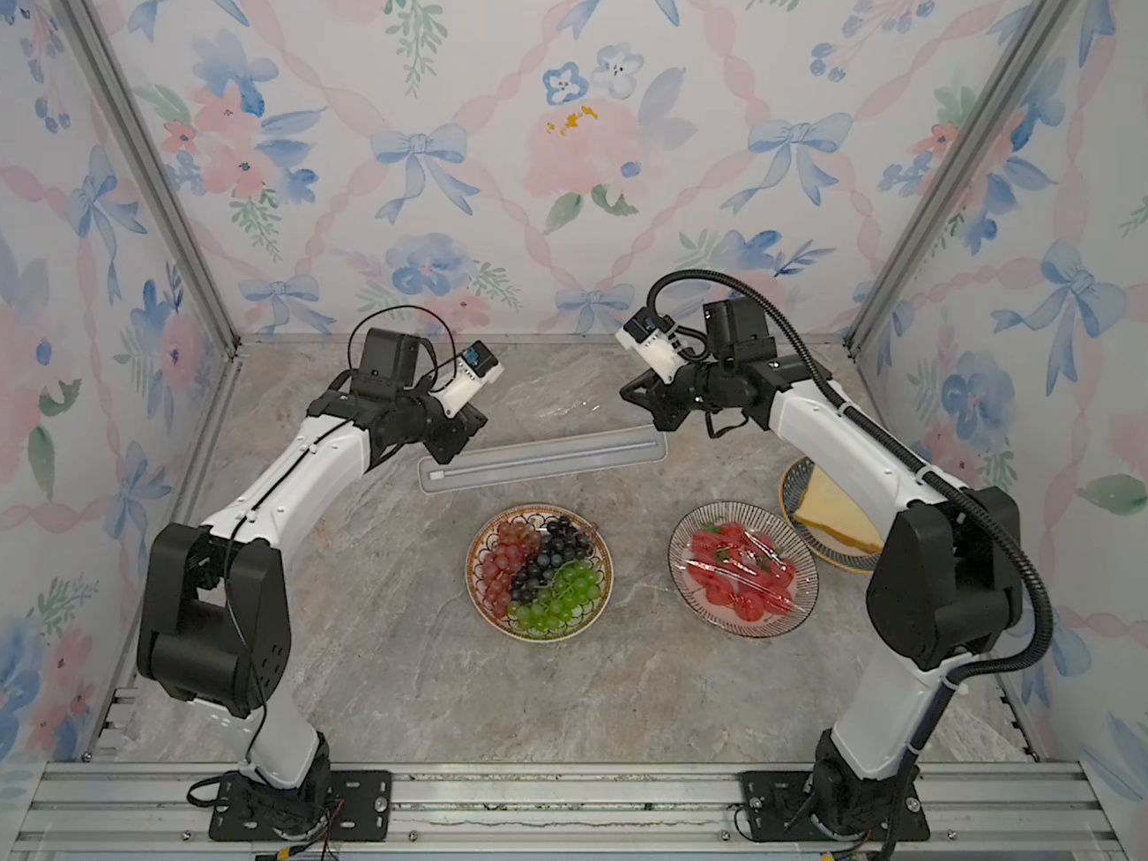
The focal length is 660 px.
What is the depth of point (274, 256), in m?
1.133
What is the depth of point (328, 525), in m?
0.993
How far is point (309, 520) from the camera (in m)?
0.551
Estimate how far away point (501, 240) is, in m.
1.109
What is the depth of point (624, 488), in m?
1.036
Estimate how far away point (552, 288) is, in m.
1.187
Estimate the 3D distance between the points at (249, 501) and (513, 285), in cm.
76.0
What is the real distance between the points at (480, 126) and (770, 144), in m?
0.431
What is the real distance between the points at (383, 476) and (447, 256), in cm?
39.1
